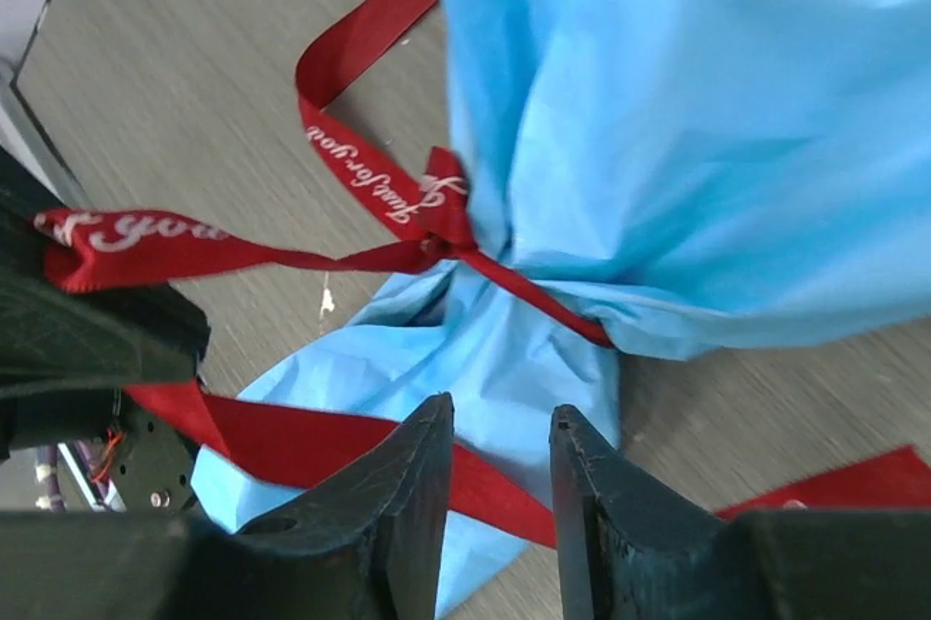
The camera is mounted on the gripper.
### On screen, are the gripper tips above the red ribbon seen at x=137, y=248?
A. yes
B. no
B

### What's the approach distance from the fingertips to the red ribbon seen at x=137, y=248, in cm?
0.5 cm.

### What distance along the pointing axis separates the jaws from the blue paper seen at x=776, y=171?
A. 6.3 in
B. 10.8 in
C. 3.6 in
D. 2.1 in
D

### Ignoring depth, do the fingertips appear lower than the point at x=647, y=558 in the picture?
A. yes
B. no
B

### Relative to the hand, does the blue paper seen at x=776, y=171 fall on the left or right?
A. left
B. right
B

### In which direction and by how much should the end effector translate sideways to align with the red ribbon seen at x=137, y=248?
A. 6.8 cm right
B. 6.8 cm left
B

